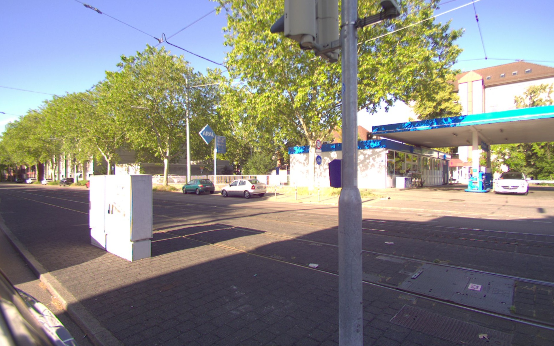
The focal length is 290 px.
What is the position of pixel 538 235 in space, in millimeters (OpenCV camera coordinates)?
(5941, 1385, 6441)

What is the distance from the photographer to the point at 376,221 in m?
8.67

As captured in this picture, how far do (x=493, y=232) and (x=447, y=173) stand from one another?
129ft

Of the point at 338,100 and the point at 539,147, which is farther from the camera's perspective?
the point at 539,147

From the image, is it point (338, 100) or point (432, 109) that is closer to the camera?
point (338, 100)

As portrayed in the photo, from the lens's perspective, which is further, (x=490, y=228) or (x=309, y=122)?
(x=309, y=122)

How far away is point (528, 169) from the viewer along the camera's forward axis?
42.2 m

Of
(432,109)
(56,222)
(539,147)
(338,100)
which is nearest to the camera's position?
(338,100)

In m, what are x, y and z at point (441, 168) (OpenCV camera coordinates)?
(22.10, -0.40, 37.65)

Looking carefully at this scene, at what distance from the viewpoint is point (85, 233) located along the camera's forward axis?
716 centimetres

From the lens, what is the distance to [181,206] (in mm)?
13998

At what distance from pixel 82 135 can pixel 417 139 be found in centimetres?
4599

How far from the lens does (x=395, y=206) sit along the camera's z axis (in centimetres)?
1462

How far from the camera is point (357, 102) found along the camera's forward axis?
6.21 ft

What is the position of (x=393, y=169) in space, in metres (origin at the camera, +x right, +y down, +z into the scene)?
(10.45, -0.18, 24.95)

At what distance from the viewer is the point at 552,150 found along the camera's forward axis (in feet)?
117

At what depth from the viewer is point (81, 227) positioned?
312 inches

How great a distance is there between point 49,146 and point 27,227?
6351 centimetres

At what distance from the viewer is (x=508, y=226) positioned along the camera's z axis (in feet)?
25.4

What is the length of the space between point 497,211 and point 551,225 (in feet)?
14.0

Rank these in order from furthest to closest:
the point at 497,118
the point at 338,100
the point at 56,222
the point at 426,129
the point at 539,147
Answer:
the point at 539,147 > the point at 426,129 > the point at 497,118 > the point at 56,222 > the point at 338,100

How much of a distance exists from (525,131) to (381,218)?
21.5m

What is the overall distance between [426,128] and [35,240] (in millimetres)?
22066
